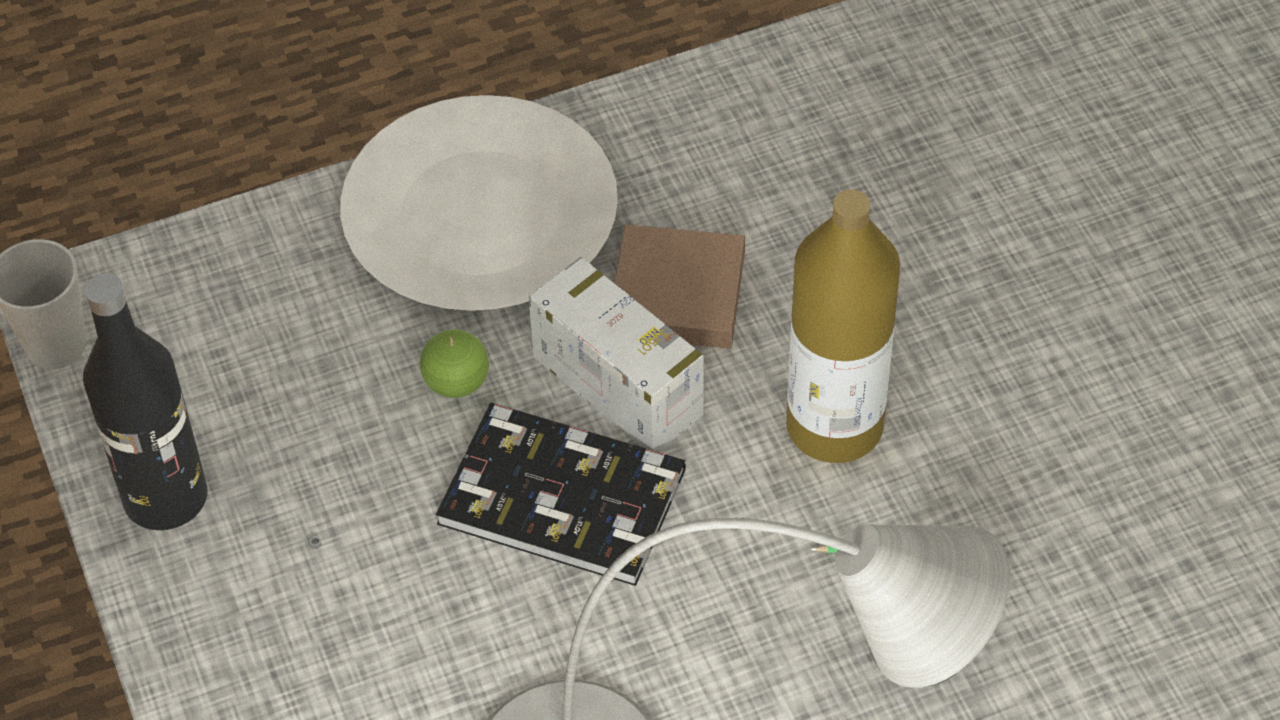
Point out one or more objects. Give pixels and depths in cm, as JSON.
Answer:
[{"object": "bottle", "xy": [141, 415], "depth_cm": 217.8}]

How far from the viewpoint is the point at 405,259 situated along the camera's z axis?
2.48 meters

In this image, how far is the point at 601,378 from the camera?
91.93 inches

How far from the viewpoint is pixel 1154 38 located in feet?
8.67

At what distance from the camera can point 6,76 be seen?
350.1 centimetres

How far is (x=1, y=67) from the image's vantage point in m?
3.51

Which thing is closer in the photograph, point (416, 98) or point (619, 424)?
point (619, 424)

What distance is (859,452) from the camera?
7.687 feet

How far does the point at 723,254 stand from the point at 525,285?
18.7 cm

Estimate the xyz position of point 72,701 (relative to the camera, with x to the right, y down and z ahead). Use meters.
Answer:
(-0.635, 0.382, 2.947)

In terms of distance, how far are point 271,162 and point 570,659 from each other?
5.039 ft

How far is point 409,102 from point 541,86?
175 millimetres

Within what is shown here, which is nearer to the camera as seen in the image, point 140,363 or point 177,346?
point 140,363

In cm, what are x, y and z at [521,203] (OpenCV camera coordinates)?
(-11.4, -15.0, 252.4)

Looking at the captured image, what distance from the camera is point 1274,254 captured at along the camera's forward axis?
2479mm

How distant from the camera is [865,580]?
1830 mm

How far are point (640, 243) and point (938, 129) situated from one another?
33.4cm

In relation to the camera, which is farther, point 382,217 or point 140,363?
point 382,217
